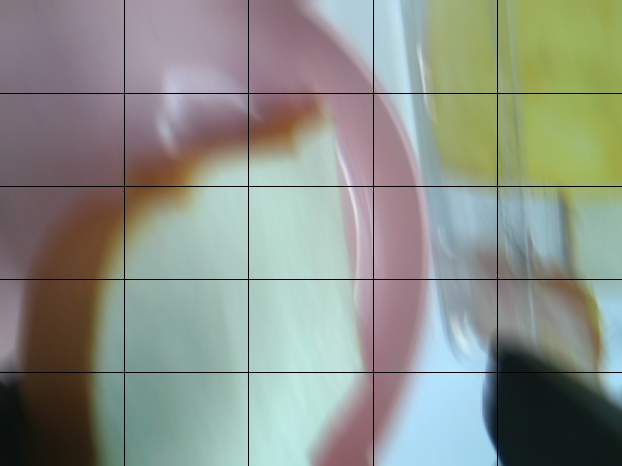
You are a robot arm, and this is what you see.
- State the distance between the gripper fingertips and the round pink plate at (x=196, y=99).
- 102 mm.
